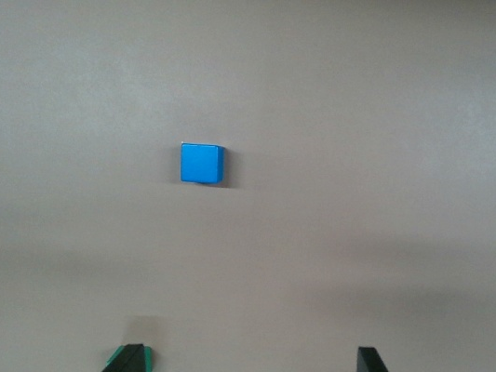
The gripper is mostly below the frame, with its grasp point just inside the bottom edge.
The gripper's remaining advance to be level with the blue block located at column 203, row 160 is 332 mm.
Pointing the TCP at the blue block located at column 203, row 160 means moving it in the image up.
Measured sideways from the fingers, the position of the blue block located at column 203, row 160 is 87 mm left.
